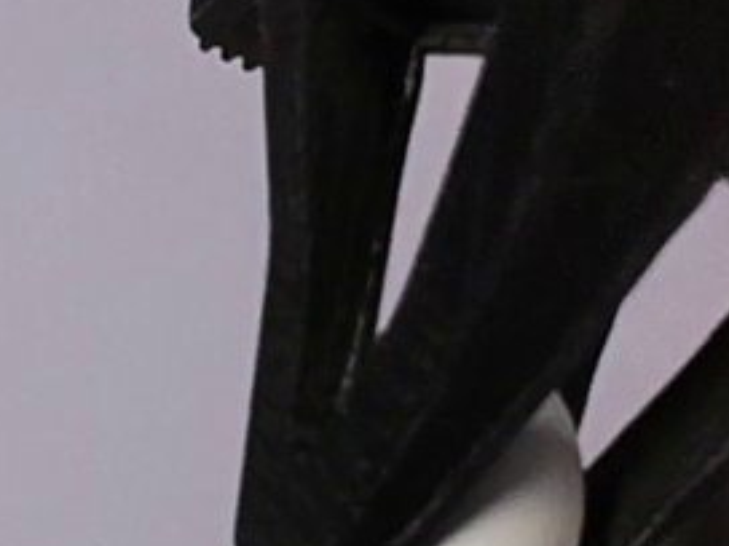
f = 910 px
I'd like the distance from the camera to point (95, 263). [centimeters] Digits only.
58.8
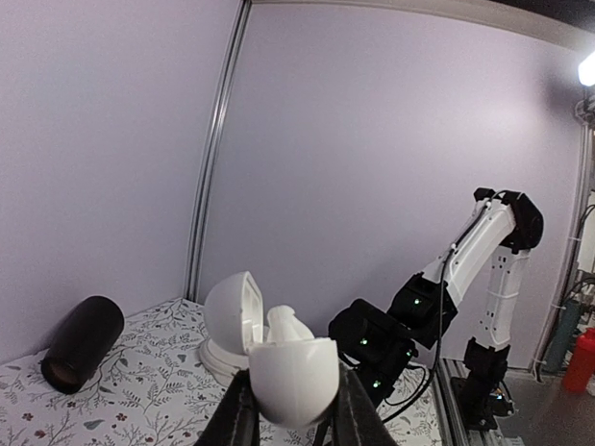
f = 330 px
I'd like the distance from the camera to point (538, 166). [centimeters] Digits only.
67.9
